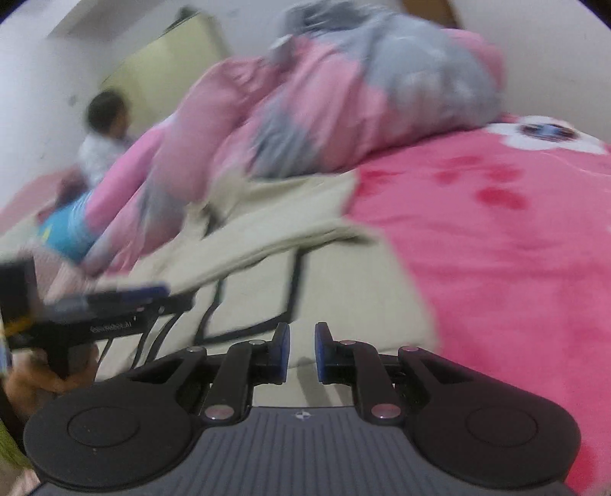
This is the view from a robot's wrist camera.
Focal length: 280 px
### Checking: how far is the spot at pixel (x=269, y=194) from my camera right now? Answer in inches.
19.7 inches

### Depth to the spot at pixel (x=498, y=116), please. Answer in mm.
435 millimeters

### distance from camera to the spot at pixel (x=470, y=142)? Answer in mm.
402 millimeters

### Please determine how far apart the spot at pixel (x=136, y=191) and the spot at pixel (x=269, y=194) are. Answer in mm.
410 millimeters

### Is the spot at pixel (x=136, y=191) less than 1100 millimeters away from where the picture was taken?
Yep

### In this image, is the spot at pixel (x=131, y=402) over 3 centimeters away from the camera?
Yep

